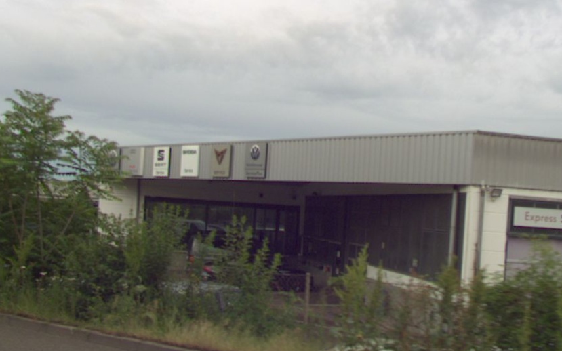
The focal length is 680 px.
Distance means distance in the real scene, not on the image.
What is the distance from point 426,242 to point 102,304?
12.5m

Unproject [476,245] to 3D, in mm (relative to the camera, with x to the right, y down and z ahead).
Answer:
(5161, 1821, 17843)

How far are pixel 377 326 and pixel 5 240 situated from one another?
12.4 metres

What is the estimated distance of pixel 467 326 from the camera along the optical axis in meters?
17.7

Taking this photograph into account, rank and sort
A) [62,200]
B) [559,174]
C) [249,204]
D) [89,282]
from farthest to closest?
[249,204], [559,174], [62,200], [89,282]

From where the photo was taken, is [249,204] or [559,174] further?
[249,204]

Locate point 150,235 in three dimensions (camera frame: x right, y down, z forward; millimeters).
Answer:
(-2038, 922, 10576)

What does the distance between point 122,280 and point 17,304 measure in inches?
82.2

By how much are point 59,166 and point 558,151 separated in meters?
13.3

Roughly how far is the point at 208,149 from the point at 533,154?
12.5m

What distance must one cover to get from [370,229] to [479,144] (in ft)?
27.6

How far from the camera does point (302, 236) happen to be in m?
33.5

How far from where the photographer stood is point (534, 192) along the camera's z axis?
18279 millimetres

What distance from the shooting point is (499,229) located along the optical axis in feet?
59.1

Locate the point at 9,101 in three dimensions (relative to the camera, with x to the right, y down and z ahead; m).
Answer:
(-4.55, -1.20, 11.42)

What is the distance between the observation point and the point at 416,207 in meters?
21.4

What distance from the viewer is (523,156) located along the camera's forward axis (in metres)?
18.1

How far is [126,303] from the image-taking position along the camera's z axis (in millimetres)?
9065

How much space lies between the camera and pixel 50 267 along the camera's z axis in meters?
11.7

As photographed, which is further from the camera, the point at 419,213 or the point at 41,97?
the point at 419,213

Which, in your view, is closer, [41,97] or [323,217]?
[41,97]

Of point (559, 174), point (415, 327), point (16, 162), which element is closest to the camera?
point (16, 162)

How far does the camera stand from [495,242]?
17.9 m
